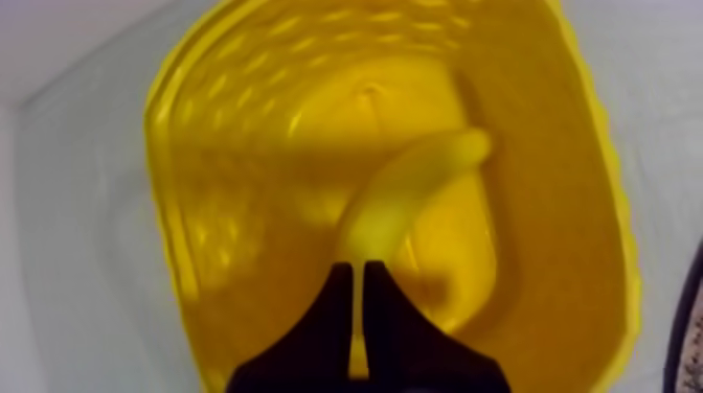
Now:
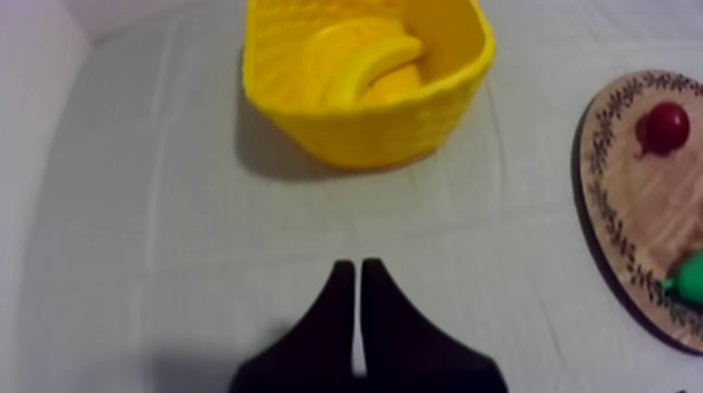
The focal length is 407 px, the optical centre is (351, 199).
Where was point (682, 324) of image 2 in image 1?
out of view
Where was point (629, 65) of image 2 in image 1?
out of view
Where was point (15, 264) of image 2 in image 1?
out of view
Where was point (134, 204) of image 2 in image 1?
[117, 351]
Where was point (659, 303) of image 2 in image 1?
out of view
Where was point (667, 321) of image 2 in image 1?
out of view
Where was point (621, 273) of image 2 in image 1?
out of view
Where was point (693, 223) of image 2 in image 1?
out of view
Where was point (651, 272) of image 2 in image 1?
out of view
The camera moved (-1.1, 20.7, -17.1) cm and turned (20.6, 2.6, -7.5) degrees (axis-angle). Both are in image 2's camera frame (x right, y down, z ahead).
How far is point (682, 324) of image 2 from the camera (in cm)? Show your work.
In image 1: out of view, so can't triangulate
Depth by eye ≈ 25.6 cm
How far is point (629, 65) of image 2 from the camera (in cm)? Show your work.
In image 1: out of view, so can't triangulate
Depth by eye ≈ 39.4 cm
